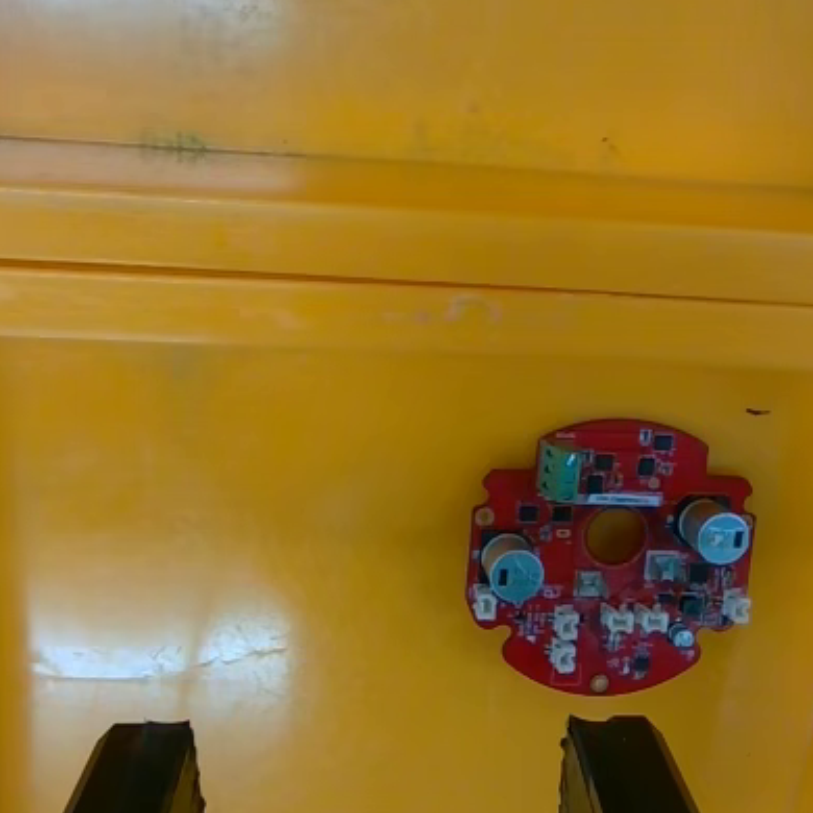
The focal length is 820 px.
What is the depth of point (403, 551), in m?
0.262
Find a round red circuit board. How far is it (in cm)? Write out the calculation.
Location: (595, 561)
Endpoints: (471, 550), (750, 564)
Span in the image = √((750 − 471)² + (564 − 550)²) = 279 px
Actual span ≈ 9.0 cm
Depth = focal length × actual span / span in the image = 820 × 9.0 / 279 = 26.5 cm
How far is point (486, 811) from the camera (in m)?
0.296
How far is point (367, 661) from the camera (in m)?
0.274
